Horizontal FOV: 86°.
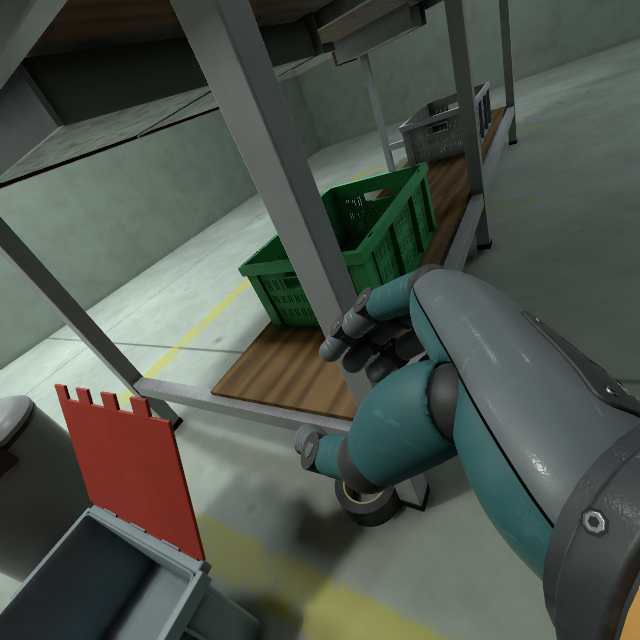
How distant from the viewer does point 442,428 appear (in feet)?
0.304

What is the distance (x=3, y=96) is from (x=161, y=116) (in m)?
0.401

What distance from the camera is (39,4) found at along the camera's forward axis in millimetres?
310

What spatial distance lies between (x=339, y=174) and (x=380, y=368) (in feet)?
10.611

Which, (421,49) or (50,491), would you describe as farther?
(421,49)

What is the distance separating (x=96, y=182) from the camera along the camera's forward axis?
2594 millimetres

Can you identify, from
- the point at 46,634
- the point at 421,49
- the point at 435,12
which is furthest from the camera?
the point at 421,49

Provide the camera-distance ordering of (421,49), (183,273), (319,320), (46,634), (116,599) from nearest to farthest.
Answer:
(319,320) → (46,634) → (116,599) → (183,273) → (421,49)

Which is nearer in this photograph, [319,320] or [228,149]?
[319,320]

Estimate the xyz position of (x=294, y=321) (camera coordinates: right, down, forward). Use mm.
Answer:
(-61, 4, 823)

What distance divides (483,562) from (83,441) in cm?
65.7

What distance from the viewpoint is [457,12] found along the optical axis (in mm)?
857

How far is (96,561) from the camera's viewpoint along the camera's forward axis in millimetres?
614

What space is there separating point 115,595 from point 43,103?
2.711ft

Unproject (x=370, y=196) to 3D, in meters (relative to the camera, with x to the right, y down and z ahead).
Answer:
(0.328, -0.802, 2.222)

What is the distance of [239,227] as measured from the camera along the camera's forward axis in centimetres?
289.9

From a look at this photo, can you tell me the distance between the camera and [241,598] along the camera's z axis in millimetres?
590

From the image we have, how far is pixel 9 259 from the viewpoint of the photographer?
2.382 ft

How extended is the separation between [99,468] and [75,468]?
0.219 m

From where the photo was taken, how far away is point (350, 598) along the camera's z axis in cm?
53.3

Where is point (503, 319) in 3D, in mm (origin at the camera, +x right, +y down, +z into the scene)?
(51, 0, 96)

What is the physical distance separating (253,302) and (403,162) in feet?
5.943

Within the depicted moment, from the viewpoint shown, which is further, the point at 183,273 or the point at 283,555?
the point at 183,273
